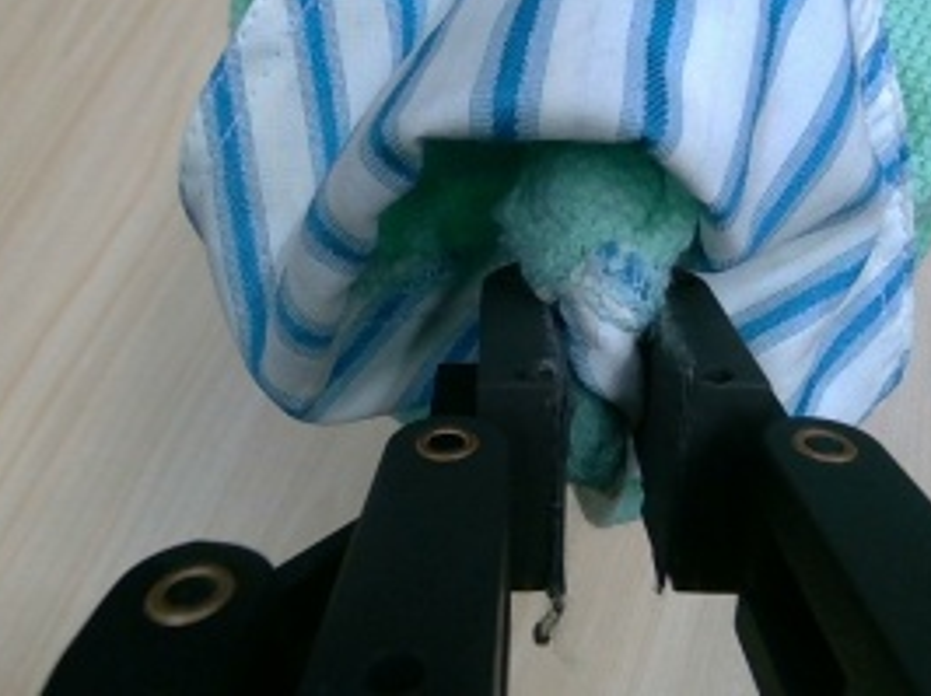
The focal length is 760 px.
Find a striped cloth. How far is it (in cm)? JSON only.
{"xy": [523, 1], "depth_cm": 8.0}
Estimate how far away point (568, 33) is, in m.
0.08
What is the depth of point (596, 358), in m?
0.09
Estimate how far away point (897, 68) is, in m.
0.10
